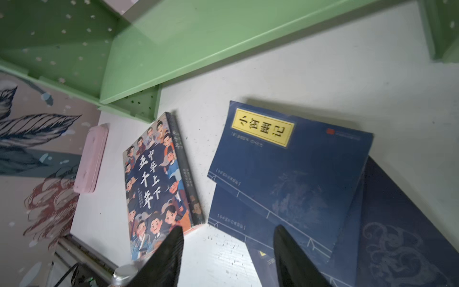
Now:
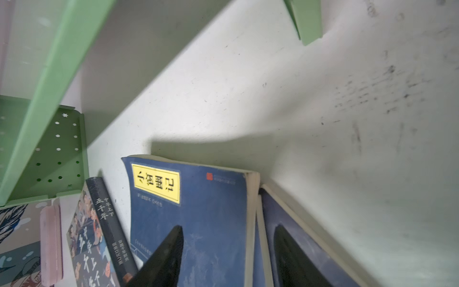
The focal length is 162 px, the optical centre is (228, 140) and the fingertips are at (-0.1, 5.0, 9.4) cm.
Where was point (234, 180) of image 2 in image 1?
[359, 137]
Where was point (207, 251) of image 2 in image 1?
[310, 184]
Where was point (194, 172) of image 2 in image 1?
[312, 126]
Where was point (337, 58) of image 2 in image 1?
out of view
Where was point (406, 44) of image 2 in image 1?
out of view
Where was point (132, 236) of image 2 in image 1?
[213, 165]
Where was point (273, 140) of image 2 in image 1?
[383, 124]
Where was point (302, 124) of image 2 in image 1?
[415, 119]
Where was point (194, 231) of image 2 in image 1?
[298, 168]
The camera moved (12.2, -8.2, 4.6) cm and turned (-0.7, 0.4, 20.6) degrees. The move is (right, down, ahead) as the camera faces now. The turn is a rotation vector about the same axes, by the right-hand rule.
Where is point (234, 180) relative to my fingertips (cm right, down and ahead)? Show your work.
Match in image 1: (359, 137)
Lens distortion: small
Without the rotation = (359, 137) rotated by (0.7, -0.4, -20.6) degrees = (348, 90)
Disparity in x = 348 - 234 = 114 px
Pixels from centre = 348 - 228 = 120 px
Depth = (focal length * move right - pixels from centre * move ahead) / disparity = (162 * 12.2 - 120 * 4.6) / 114 = (1976.4 - 552) / 114 = 1424.4 / 114 = 12.5 cm
Right of the camera ~ 0.4 cm
Down from the camera ~ 2.9 cm
Offset = (right, down, depth) - fingertips = (0.4, 2.9, 12.5) - (-0.1, 5.0, 9.4) = (0.5, -2.1, 3.1) cm
Would closing now pinch that exact spot? no
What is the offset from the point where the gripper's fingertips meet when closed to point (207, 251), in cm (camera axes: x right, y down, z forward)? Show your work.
Match in image 1: (310, 184)
Lens distortion: small
Without the rotation = (310, 184) rotated by (0.7, -0.4, -20.6) degrees = (318, 151)
Disparity in x = 318 - 207 = 111 px
Pixels from centre = 318 - 228 = 90 px
Depth = (focal length * move right - pixels from centre * move ahead) / disparity = (162 * 12.2 - 90 * 4.6) / 111 = (1976.4 - 414) / 111 = 1562.4 / 111 = 14.1 cm
Right of the camera ~ -1.8 cm
Down from the camera ~ 9.0 cm
Offset = (right, down, depth) - fingertips = (-1.8, 9.0, 14.1) - (-0.1, 5.0, 9.4) = (-1.7, 4.0, 4.7) cm
Would closing now pinch that exact spot? no
